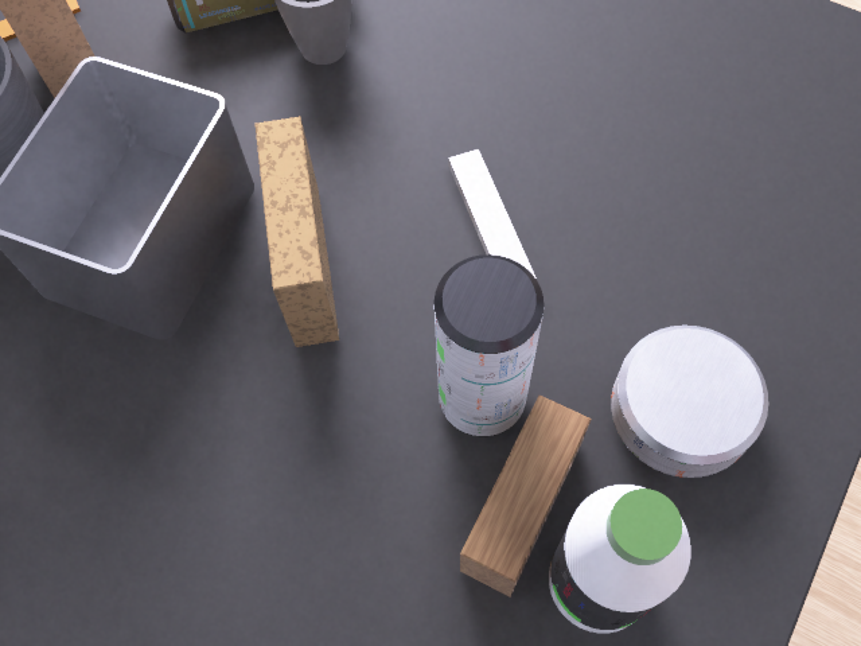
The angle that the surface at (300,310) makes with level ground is 90 degrees.
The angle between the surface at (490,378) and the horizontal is 90 degrees.
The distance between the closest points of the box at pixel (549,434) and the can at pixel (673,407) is 2.3 cm.
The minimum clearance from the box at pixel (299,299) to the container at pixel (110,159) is 1.8 cm.
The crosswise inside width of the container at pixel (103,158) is 9.4 cm.
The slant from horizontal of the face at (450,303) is 1 degree.
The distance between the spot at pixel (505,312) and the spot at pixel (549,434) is 9.4 cm.
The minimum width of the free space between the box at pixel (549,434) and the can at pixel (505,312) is 0.8 cm.
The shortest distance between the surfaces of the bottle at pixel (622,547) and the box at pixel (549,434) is 1.2 cm.
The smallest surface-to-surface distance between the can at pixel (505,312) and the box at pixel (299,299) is 7.0 cm.
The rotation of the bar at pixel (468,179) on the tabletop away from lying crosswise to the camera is 71 degrees.
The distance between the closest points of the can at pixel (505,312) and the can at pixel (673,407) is 5.1 cm.
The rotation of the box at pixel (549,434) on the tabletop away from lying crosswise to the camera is 63 degrees.
